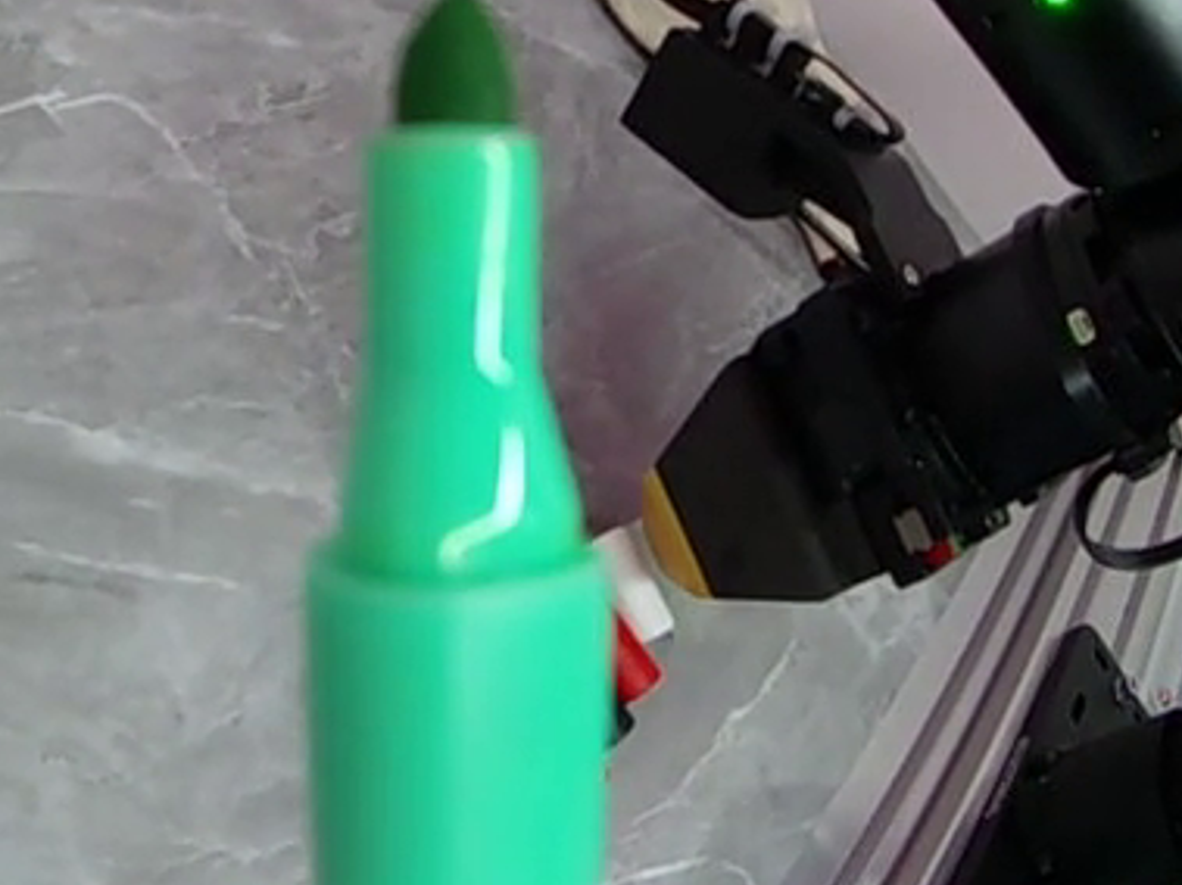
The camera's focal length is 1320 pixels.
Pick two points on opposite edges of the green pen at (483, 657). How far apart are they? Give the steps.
Actual size ≈ 1.4 cm
Endpoints: (310, 657), (609, 657)
Size in pixels = 609 − 310 = 299 px
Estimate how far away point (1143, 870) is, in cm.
35.8
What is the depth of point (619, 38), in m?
0.49
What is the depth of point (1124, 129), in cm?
22.4
